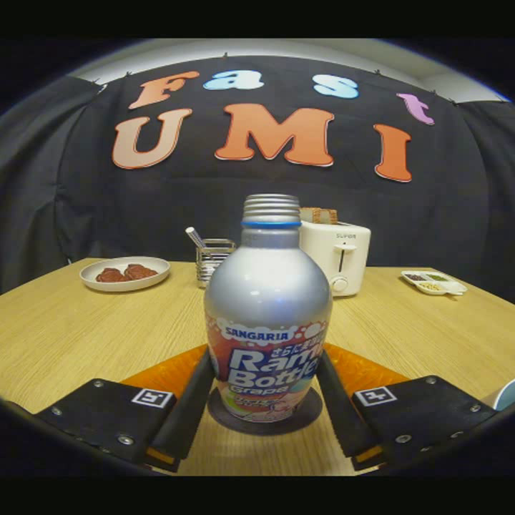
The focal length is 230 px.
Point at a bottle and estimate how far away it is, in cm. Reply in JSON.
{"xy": [269, 292], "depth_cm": 9.5}
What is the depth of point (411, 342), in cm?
26.5
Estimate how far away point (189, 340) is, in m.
0.283
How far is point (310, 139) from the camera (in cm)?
65.4
